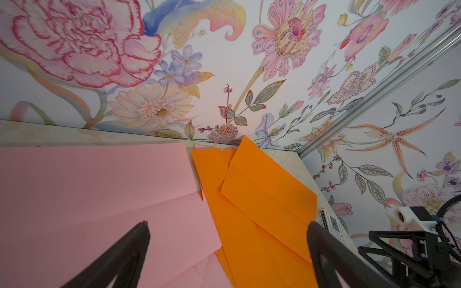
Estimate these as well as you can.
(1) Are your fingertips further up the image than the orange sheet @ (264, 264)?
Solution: yes
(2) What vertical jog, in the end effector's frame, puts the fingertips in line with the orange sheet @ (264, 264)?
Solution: down 244 mm
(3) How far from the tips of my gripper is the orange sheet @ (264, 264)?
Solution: 277 mm
